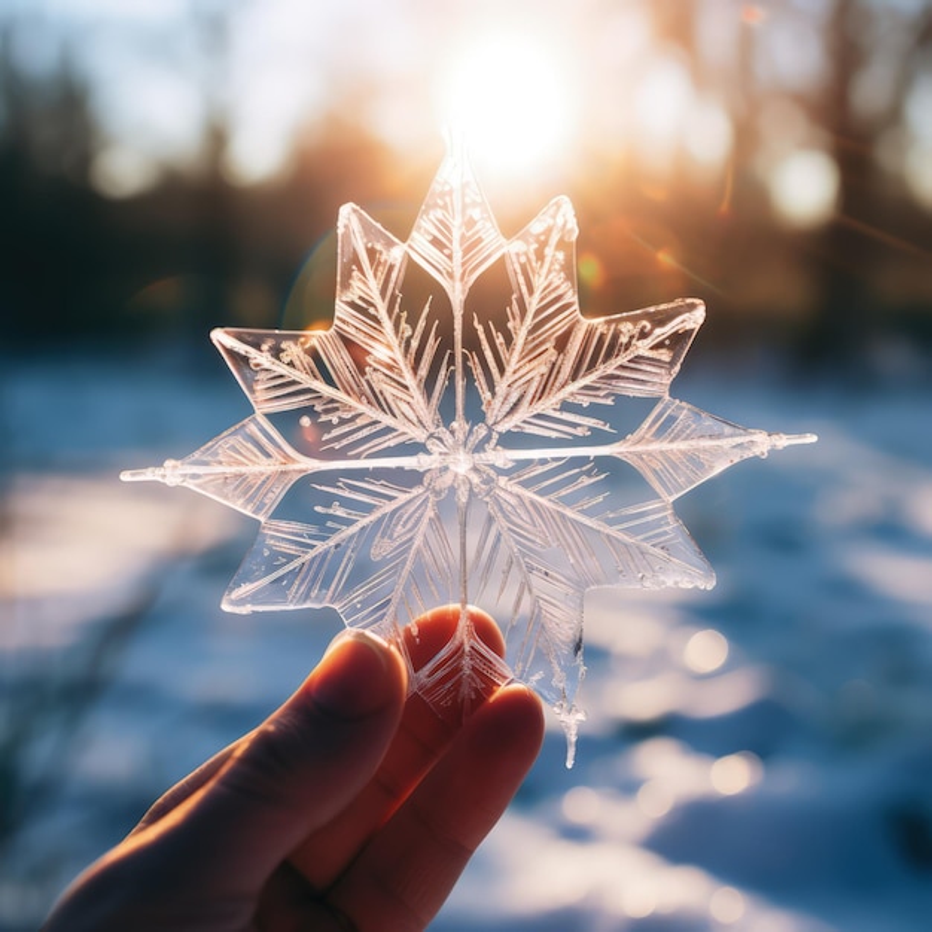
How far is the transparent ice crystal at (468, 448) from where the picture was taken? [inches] Roughly 9.6 inches.
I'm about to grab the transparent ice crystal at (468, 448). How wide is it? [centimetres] Roughly 12.3 centimetres.
